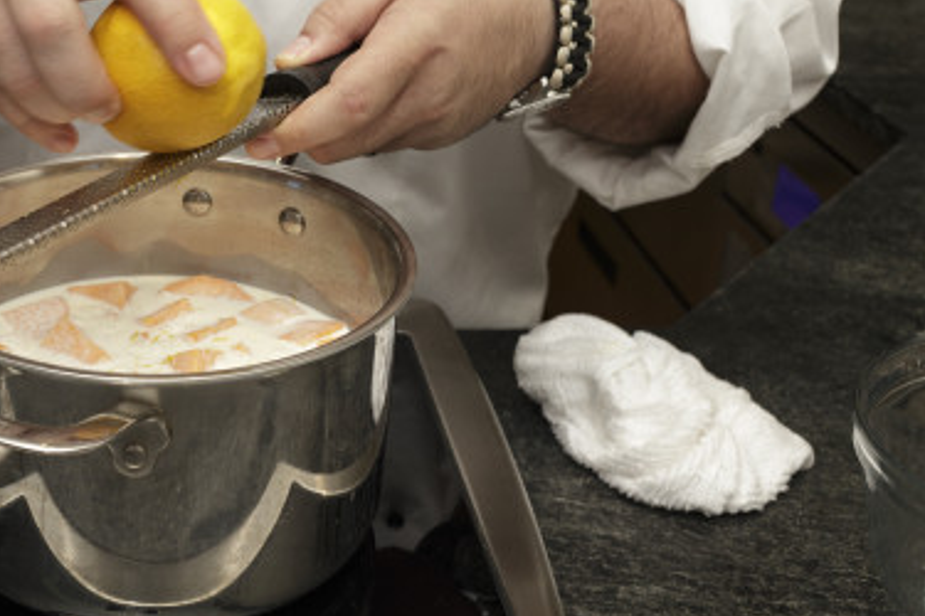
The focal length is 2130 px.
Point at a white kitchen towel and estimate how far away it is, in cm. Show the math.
Pixel: (654, 417)
Opposite edges: (516, 343), (788, 486)
Span in pixels = √((788 − 516)² + (486 − 343)²) = 307 px
Physical span ≈ 13.7 cm
Depth = focal length × physical span ÷ span in pixels = 2130 × 13.7 ÷ 307 = 95.1 cm
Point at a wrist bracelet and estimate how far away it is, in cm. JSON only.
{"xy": [566, 33], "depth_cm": 101.3}
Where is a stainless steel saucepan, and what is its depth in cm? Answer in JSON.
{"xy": [156, 439], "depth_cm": 77.4}
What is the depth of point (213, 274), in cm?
100.2
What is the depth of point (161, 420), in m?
0.770
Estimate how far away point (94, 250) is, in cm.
99.9
